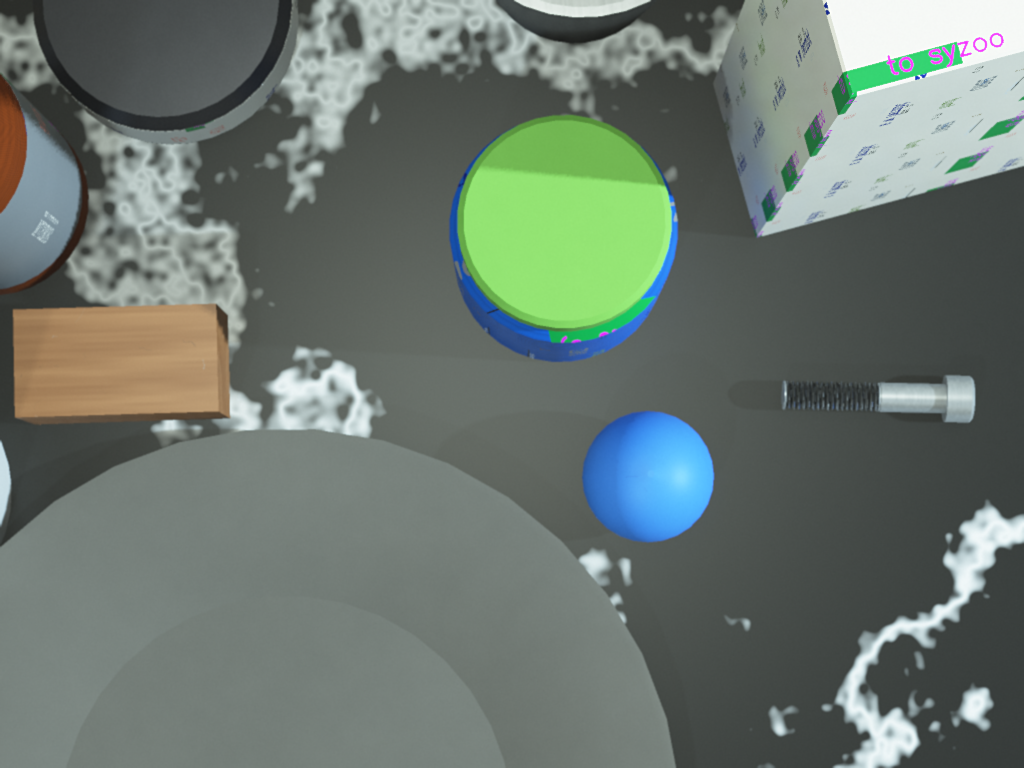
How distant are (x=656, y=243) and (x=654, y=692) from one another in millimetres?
159

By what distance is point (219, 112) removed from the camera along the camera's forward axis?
0.908 m

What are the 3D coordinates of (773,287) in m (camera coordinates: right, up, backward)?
(0.088, 0.032, -0.936)

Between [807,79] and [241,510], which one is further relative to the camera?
[241,510]

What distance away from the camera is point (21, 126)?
0.813 meters

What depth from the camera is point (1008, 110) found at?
0.779m

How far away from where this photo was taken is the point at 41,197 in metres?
0.855

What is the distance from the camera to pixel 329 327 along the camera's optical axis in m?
0.935

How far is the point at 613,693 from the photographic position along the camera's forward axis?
911 mm

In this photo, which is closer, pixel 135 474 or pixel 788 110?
pixel 788 110

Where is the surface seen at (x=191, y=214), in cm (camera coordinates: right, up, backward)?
(-10.8, 5.7, -93.8)

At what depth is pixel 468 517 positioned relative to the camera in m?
0.915

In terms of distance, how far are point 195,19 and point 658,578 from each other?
23.9 cm

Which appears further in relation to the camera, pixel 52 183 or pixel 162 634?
pixel 162 634

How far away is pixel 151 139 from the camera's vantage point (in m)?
0.928

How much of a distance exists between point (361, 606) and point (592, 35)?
0.666 ft

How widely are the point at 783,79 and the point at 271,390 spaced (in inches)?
9.42

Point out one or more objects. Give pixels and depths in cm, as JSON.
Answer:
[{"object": "bolt", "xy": [887, 397], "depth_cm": 92.0}, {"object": "block", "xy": [121, 364], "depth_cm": 89.7}]
